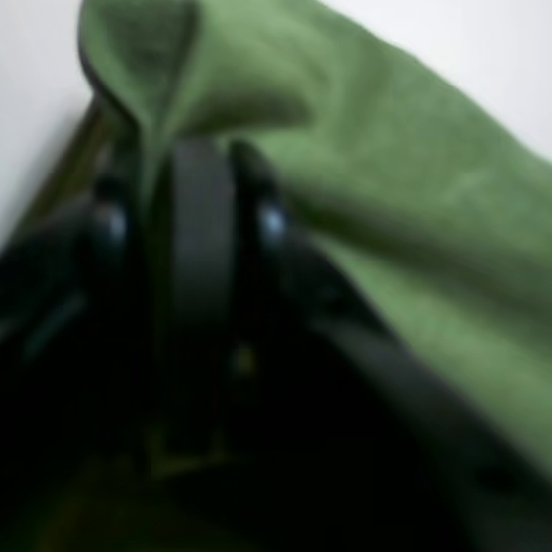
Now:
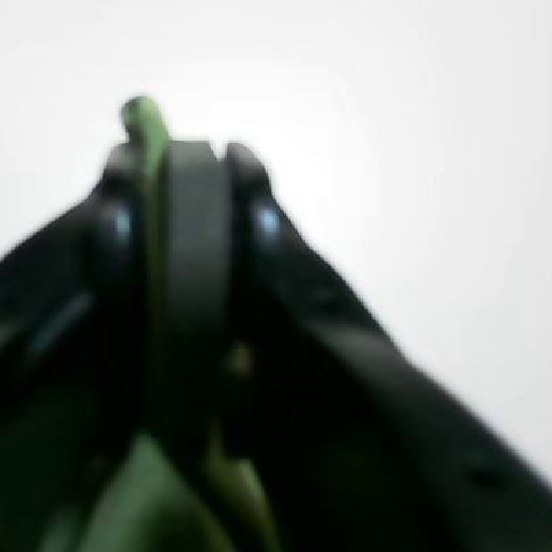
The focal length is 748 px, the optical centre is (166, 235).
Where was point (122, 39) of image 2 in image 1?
out of view
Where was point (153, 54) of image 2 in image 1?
out of view
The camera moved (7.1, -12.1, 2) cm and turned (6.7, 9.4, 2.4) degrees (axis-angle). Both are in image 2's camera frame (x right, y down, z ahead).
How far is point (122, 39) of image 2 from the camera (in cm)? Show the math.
In image 1: out of view, so can't triangulate
Depth ≈ 25.7 cm
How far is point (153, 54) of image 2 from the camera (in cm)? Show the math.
In image 1: out of view, so can't triangulate
Depth ≈ 25.6 cm
